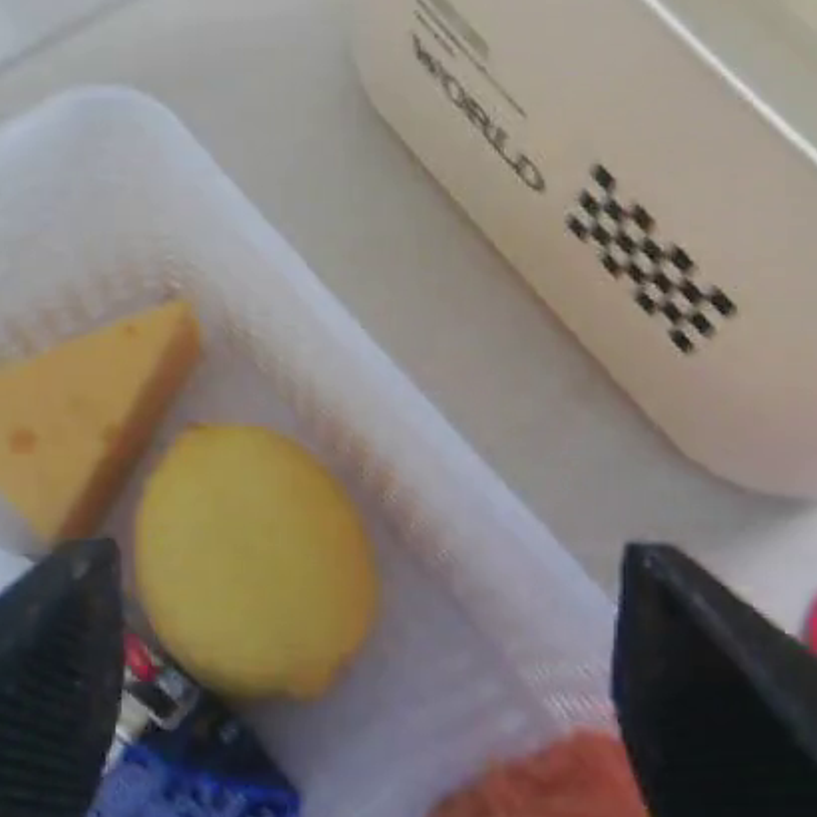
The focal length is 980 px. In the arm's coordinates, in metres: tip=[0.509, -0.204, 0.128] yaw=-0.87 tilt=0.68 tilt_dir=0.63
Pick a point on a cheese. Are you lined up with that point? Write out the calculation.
Cheese: pixel (60, 425)
Spot straight below the gripper: (348, 638)
Error right in the image ~ -0.072 m
Error up in the image ~ 0.051 m
Image right, in the arm's axes = (cos(yaw), sin(yaw)) = (cos(-0.87), sin(-0.87)) = (0.645, -0.764)
Image up, in the arm's axes = (-sin(yaw), cos(yaw)) = (0.764, 0.645)
Move = error right * image right + error up * image up = -0.072 * (0.645, -0.764) + 0.051 * (0.764, 0.645) = (-0.007, 0.088) m
Target = tip + move = (0.509, -0.204) + (-0.007, 0.088) = (0.502, -0.116) m
Distance to move = sqrt((-0.007)**2 + 0.088**2) = 0.088 m
Lined up (within 0.02 m)? 0.088 >= 0.02, so no
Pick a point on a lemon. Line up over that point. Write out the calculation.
Lemon: pixel (256, 556)
Spot straight below the gripper: (348, 638)
Error right in the image ~ -0.021 m
Error up in the image ~ 0.017 m
Image right, in the arm's axes = (cos(yaw), sin(yaw)) = (cos(-0.87), sin(-0.87)) = (0.645, -0.764)
Image up, in the arm's axes = (-sin(yaw), cos(yaw)) = (0.764, 0.645)
Move = error right * image right + error up * image up = -0.021 * (0.645, -0.764) + 0.017 * (0.764, 0.645) = (-0.001, 0.027) m
Target = tip + move = (0.509, -0.204) + (-0.001, 0.027) = (0.508, -0.177) m
Distance to move = sqrt((-0.001)**2 + 0.027**2) = 0.027 m
Already lined up (within 0.02 m)? 0.027 >= 0.02, so no
